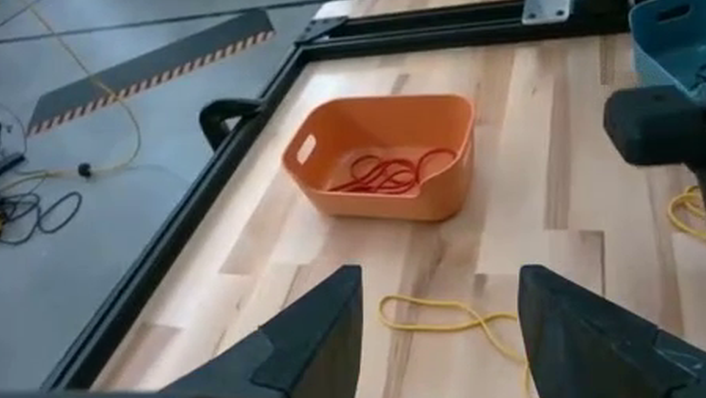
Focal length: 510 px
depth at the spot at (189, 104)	2.7 metres
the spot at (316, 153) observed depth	0.5 metres
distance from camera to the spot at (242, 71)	2.8 metres
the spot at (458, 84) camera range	0.5 metres
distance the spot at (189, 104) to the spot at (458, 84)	2.4 metres
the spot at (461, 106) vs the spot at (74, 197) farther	the spot at (74, 197)
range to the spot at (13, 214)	2.4 metres
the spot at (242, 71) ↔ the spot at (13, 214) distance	1.3 metres
